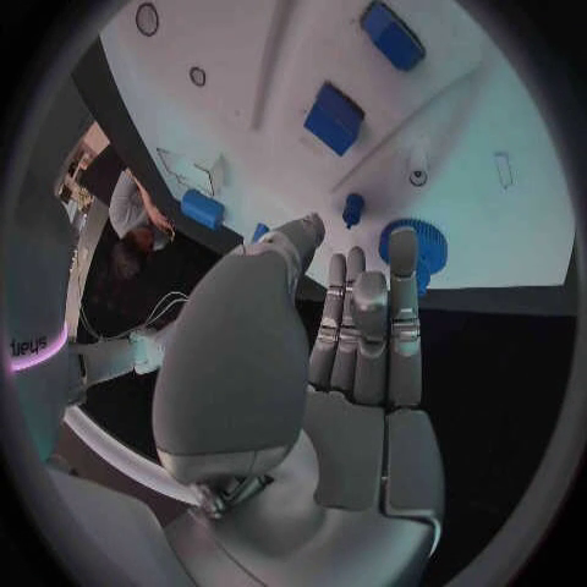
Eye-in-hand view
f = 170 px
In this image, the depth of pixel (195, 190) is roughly 8.0 inches.
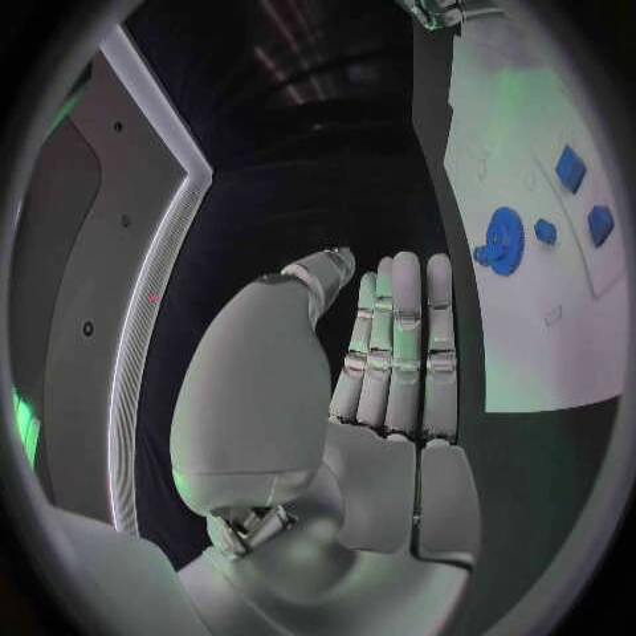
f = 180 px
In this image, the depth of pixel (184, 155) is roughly 44.9 inches.
